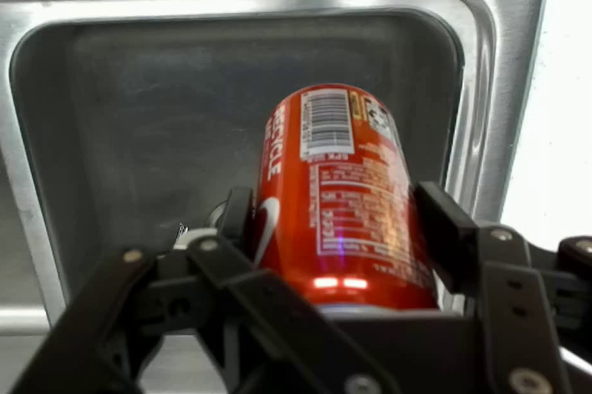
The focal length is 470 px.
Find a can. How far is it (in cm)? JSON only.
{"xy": [336, 239], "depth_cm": 12.5}
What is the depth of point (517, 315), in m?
0.085
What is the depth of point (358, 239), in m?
0.125
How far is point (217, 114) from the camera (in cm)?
50.9
